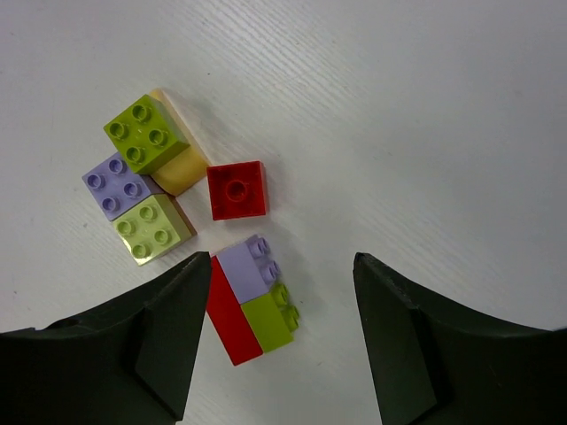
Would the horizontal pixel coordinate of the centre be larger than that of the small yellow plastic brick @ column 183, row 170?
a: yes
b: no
a
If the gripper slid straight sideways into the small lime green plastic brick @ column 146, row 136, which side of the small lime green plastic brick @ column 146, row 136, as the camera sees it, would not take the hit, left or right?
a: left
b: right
a
